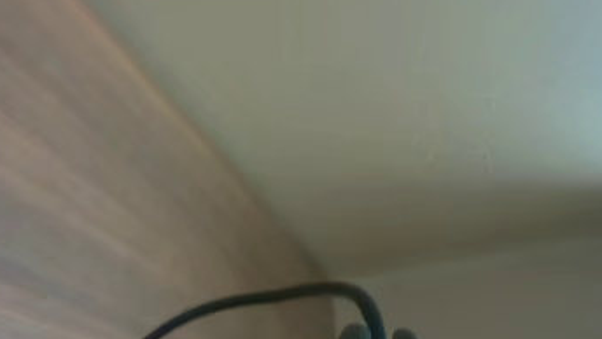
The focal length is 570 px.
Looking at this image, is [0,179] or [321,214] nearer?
[0,179]

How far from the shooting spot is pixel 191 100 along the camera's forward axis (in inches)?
23.45

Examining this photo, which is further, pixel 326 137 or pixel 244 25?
pixel 326 137

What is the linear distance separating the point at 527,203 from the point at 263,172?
0.43 metres

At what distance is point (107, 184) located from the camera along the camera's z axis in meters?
0.45

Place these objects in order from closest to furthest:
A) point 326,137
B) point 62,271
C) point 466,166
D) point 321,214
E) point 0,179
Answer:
point 0,179
point 62,271
point 326,137
point 466,166
point 321,214

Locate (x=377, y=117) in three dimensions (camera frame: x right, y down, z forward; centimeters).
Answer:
(8.8, -5.9, 64.2)

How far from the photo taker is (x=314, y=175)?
74.5 cm

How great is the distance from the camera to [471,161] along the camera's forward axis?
73.8 centimetres

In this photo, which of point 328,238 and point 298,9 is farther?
point 328,238

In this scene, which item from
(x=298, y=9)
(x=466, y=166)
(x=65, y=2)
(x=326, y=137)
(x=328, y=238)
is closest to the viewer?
(x=65, y=2)

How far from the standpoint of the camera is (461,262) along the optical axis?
1025 millimetres

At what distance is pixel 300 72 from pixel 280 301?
13.64 inches

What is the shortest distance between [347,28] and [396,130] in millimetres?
184

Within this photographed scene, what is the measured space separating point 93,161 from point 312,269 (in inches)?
22.99

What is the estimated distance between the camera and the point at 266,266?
0.75 meters

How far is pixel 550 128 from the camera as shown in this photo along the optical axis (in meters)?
0.68

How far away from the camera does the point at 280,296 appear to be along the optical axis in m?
0.78

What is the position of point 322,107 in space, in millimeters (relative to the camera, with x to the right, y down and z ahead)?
(25, -68, 620)

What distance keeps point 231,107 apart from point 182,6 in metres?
0.15

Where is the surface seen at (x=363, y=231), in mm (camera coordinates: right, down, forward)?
(102, 99, 910)

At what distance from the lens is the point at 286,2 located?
48.7 cm
